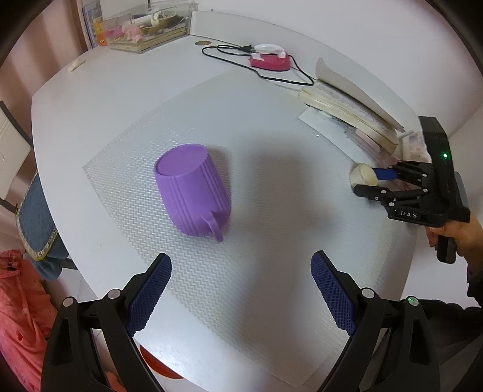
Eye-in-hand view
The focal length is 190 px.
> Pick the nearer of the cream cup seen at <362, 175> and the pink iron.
cream cup
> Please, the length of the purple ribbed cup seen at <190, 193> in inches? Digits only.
4.0
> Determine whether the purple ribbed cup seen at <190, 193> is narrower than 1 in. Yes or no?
no
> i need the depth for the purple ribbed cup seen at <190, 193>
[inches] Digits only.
5.9
